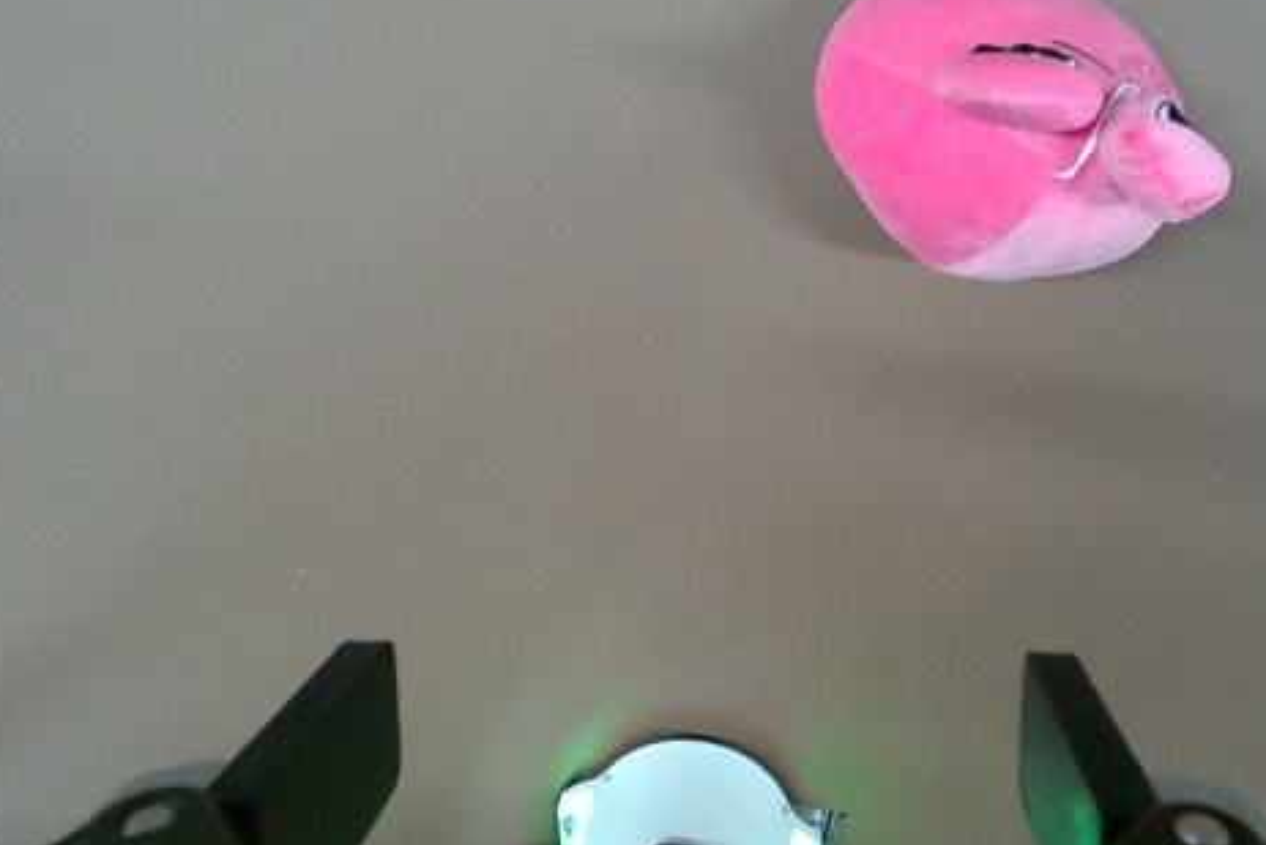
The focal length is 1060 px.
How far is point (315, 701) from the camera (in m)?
0.131
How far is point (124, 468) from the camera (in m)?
0.684
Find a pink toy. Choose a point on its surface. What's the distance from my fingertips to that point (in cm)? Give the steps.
Where the fingertips would meet: pixel (709, 718), depth ≈ 16.4 cm
Pink toy: pixel (1002, 116), depth ≈ 41.9 cm
Ahead = object depth - fingertip depth = 41.9 - 16.4 = 25.5 cm
Right of the fingertips ≈ 10.0 cm
Down from the fingertips ≈ -14.2 cm
Straight-line distance = √(ahead² + right² + down²) = √(25.5² + 10.0² + (-14.2)²) = 30.9 cm
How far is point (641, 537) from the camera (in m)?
0.675
